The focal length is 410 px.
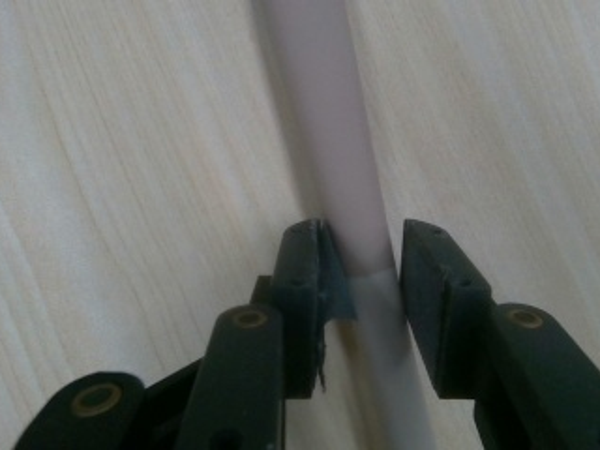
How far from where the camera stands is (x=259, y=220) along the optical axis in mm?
119

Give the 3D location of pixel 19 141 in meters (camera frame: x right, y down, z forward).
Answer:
(-0.079, -0.024, 0.120)

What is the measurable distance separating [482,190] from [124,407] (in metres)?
0.109

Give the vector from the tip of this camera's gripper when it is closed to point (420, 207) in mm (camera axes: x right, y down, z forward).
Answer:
(21, -12, 9)

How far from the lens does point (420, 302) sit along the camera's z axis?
0.082 meters

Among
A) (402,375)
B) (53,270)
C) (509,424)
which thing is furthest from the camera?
(53,270)

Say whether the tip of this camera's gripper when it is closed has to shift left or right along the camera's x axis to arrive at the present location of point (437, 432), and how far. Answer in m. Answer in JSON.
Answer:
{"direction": "right", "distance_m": 0.019}

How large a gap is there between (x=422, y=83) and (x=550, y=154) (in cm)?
4.6

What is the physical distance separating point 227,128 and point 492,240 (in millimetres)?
86

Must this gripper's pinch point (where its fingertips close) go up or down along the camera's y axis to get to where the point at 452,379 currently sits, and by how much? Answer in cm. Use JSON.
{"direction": "down", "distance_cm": 2.2}

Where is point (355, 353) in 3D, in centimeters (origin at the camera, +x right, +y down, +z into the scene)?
(1.3, 3.1, 9.8)

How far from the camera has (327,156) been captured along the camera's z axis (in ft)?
0.306

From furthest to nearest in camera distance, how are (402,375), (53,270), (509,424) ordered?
(53,270)
(402,375)
(509,424)

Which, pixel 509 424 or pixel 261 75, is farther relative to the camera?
pixel 261 75

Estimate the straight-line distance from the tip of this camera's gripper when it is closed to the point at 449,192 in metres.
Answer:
0.035

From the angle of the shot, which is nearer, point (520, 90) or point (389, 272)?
point (389, 272)

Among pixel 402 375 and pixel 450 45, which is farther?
pixel 450 45

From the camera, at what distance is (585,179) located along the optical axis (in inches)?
4.82

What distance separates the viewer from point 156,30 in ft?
0.401

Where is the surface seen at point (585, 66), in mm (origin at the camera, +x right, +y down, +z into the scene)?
(92, -51, 125)

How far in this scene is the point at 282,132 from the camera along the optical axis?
121 mm

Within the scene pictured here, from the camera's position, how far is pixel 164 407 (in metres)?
0.062

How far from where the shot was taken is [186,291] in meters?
0.118

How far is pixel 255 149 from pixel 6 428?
102 mm

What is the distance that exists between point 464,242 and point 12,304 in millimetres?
130

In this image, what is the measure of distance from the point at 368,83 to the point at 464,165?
3.8 centimetres

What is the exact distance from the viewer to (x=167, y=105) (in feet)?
0.396
